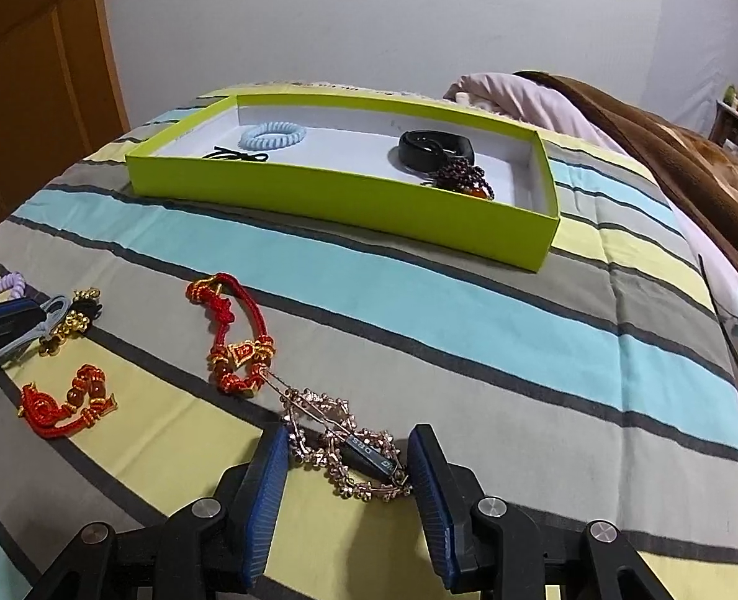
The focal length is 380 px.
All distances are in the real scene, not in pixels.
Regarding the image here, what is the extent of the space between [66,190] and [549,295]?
0.393m

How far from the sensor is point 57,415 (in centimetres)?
11.3

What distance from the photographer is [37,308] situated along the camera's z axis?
143 millimetres

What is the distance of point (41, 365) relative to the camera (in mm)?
134

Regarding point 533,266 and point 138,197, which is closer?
point 533,266

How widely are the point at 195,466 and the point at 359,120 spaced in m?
0.297

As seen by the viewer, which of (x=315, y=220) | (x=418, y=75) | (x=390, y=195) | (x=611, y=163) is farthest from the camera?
(x=418, y=75)

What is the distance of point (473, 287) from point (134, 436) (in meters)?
0.162

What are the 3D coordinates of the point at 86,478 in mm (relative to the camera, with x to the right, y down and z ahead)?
(-104, 63, 100)

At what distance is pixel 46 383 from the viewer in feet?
0.419

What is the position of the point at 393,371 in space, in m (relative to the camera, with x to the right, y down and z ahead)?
(0.010, 0.027, 0.144)

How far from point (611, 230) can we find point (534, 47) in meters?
1.360

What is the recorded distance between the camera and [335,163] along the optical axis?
0.264m

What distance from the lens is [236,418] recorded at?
0.413ft

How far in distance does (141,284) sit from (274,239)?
7.5 centimetres

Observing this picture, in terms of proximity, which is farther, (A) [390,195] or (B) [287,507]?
(A) [390,195]

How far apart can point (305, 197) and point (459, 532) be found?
0.179 metres

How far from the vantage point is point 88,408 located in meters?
0.121

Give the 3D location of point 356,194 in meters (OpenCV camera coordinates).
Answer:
(-0.006, -0.055, 0.192)

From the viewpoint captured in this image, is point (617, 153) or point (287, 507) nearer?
point (287, 507)

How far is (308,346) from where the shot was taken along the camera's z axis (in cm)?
15.1

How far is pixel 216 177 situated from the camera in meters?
0.209

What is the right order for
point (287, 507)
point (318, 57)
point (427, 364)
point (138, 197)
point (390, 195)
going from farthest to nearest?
point (318, 57) → point (138, 197) → point (390, 195) → point (427, 364) → point (287, 507)
